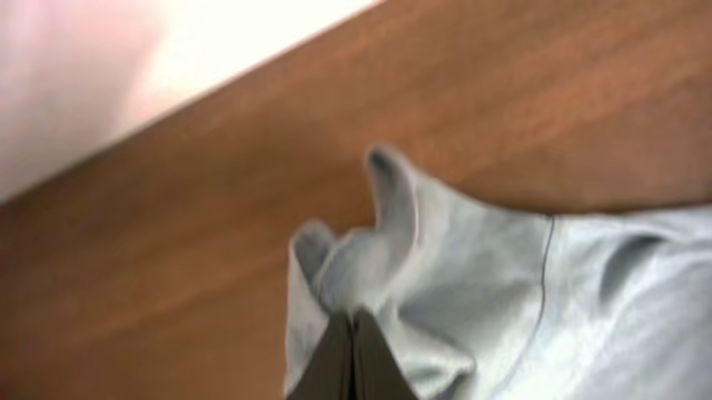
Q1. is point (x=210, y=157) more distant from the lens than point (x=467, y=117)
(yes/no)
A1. Yes.

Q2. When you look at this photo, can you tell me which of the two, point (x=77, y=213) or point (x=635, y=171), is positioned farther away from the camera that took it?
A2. Point (x=77, y=213).

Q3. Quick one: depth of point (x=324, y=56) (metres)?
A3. About 0.271 meters.

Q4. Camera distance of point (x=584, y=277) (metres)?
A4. About 0.218 meters.

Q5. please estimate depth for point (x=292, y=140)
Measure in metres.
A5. About 0.269 meters.

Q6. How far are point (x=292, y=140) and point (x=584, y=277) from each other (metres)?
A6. About 0.214 meters.

